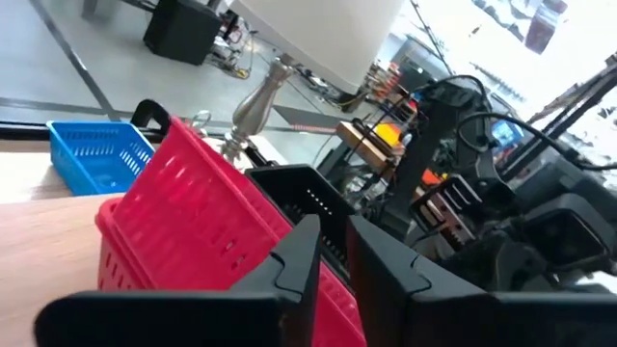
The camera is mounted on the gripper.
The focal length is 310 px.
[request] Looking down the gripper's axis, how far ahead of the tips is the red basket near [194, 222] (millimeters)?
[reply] 23 millimeters ahead.
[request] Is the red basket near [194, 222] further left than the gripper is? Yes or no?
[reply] yes
